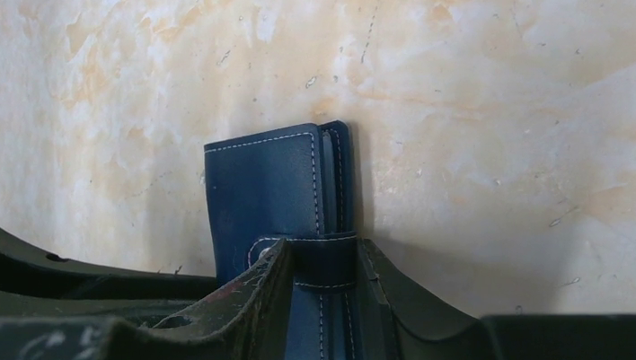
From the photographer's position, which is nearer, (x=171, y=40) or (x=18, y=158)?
(x=171, y=40)

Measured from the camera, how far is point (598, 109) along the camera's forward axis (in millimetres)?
105

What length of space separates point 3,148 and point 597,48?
0.536 m

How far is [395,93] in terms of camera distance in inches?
5.69

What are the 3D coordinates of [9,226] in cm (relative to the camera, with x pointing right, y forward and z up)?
(-32.9, 42.5, -5.0)

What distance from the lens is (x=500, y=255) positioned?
0.395 ft

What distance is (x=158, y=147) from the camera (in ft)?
0.803

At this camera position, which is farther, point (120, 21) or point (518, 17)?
point (120, 21)

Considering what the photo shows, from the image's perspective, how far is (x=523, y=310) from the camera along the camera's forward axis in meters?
0.116

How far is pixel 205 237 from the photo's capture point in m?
0.215

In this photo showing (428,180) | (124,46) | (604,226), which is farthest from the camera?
(124,46)

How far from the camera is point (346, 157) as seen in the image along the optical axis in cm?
15.1

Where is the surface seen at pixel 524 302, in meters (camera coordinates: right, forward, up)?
(0.064, 0.116, -0.038)

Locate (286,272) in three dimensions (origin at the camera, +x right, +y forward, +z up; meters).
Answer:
(-0.010, 0.125, -0.030)

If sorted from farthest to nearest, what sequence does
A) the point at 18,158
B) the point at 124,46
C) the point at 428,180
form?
the point at 18,158, the point at 124,46, the point at 428,180

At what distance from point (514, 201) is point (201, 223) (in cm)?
16.1

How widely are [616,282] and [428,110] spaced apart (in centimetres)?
7.7

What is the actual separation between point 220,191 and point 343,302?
0.257 ft

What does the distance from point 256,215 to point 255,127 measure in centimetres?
4.7

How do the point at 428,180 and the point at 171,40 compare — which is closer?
the point at 428,180

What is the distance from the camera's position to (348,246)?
0.468ft

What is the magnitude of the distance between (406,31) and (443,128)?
3.9 centimetres

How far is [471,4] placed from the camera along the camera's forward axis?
128 millimetres
